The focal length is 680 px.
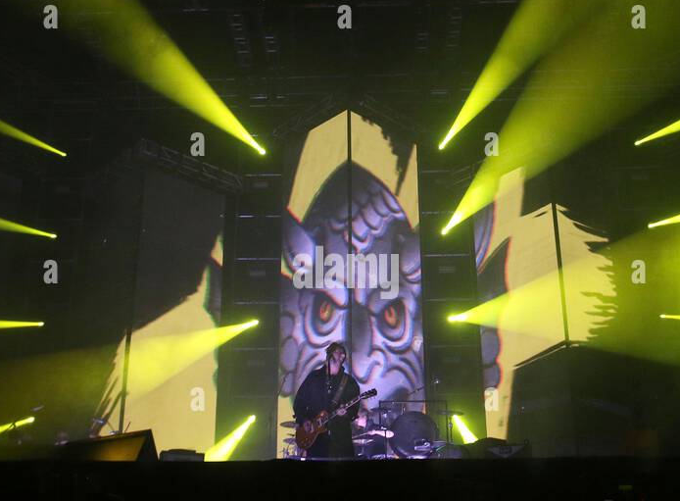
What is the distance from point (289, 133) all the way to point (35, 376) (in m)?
5.17

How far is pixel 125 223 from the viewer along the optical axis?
32.8ft

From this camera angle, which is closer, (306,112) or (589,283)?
(589,283)

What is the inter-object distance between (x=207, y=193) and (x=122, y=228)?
1389 mm

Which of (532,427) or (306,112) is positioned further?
(306,112)

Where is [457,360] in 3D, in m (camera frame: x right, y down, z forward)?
(1.68, 1.59, 9.66)

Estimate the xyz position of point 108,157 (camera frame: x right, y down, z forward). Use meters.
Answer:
(-3.52, -1.38, 10.63)

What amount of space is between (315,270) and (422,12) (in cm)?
379

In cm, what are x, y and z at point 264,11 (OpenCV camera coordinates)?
(-99, -311, 937)

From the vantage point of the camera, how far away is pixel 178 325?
9.76 meters

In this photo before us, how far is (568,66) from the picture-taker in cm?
1012

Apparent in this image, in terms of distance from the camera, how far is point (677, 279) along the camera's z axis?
30.8 feet

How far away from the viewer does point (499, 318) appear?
973 cm

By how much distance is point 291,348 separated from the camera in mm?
9756

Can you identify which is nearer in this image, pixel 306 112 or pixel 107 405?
pixel 107 405

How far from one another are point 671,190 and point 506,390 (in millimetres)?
3783

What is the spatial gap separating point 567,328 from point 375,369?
8.71 ft

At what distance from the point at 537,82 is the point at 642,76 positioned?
4.79ft

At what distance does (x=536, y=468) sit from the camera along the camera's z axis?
2.46m

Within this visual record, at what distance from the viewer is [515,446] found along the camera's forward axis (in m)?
5.97

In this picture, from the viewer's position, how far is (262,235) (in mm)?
10452
